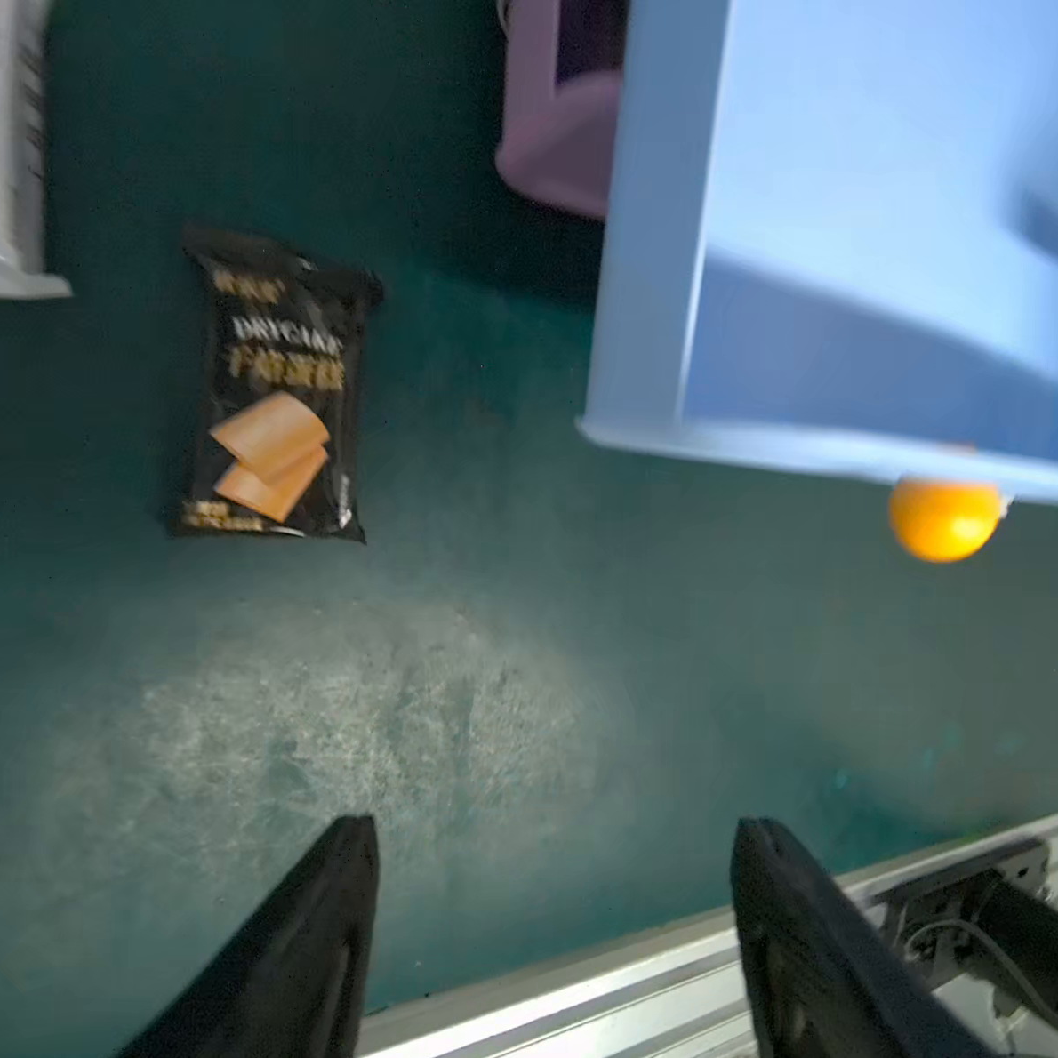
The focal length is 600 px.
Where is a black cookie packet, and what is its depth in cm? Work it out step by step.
Location: (291, 305)
Edge pixels: (268, 534), (284, 243)
Apparent span = sqrt((284 - 268)**2 + (534 - 243)**2) = 291 px
True span ~ 7.7 cm
Distance = focal length * true span / apparent span = 600 * 7.7 / 291 = 15.9 cm
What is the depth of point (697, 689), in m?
0.270
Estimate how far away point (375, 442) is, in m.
0.191
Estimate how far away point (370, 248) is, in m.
0.184
